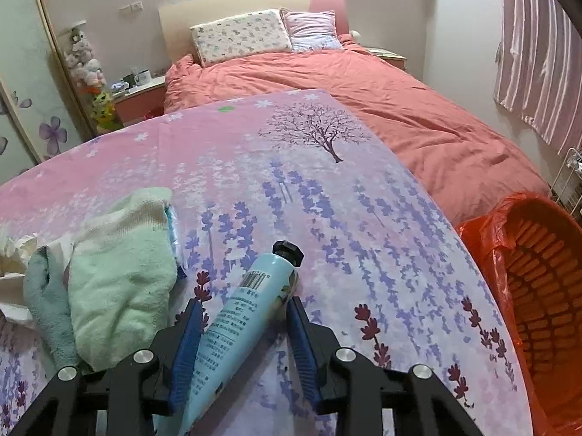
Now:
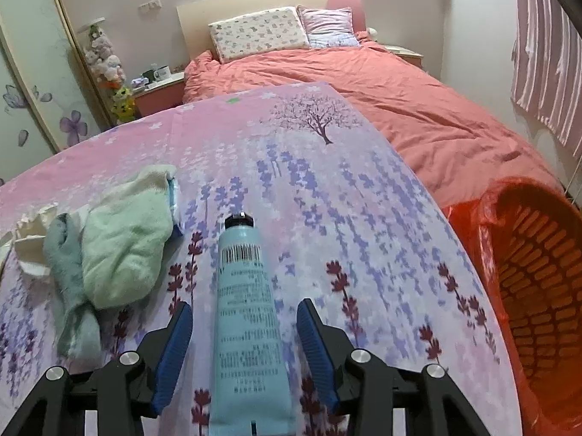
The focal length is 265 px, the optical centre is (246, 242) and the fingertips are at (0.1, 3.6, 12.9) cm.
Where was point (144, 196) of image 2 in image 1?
[139, 234]
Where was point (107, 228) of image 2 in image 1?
[98, 272]
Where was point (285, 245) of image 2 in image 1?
[308, 288]
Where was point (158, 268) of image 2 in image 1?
[164, 323]
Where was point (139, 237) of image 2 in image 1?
[139, 288]
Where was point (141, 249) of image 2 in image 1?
[142, 303]
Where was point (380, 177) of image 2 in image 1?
[397, 201]
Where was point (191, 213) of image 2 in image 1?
[192, 248]
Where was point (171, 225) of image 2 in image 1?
[175, 270]
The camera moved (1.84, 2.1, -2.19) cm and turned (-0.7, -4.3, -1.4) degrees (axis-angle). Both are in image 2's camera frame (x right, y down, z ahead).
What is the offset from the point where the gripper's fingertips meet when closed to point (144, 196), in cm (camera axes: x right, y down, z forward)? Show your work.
Same point in image 1: (139, 234)
Lens distortion: small
Without the rotation = (139, 234) rotated by (0.7, 4.3, 1.4) degrees = (162, 229)
Parallax in y = 229 - 196 = 33 px
Pixels from centre = 229 - 242 = -13 px
Depth = (focal length * move down - pixels from centre * move ahead) / parallax = (265 * 2.1 - (-13) * (-2.19)) / 33 = (556.5 - 28.47) / 33 = 528.03 / 33 = 16.0 cm
Right of the camera: about -6.5 cm
Down from the camera: about -2.9 cm
From the fingertips = (right, down, depth) - fingertips = (-6.5, -2.9, 16.0) - (0.1, 3.6, 12.9) = (-6.6, -6.5, 3.1) cm
Between the fingers? no
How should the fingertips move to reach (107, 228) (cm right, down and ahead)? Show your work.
Same point in image 1: (98, 272)
Lens distortion: too large to triangulate
Depth by eye: about 14.6 cm
Right of the camera: about -8.4 cm
Down from the camera: about -0.8 cm
From the fingertips = (right, down, depth) - fingertips = (-8.4, -0.8, 14.6) - (0.1, 3.6, 12.9) = (-8.5, -4.4, 1.7) cm
Between the fingers? no
